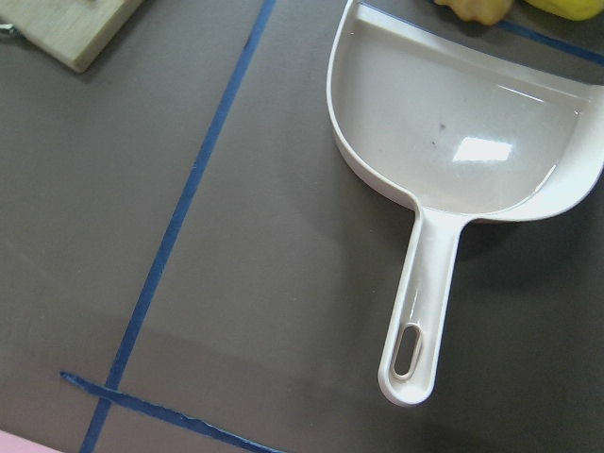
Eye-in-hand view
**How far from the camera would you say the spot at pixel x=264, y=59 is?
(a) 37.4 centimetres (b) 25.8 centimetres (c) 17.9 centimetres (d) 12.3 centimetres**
a

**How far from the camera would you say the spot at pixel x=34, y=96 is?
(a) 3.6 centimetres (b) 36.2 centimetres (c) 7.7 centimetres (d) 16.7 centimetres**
b

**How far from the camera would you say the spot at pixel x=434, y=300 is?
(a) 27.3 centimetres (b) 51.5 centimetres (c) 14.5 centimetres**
a

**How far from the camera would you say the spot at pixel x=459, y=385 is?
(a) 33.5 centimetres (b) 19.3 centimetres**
a

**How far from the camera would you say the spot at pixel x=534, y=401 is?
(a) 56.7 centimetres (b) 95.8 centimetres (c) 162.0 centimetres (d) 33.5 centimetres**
d

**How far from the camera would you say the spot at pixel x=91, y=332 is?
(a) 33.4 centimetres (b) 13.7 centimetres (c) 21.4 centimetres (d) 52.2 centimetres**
a

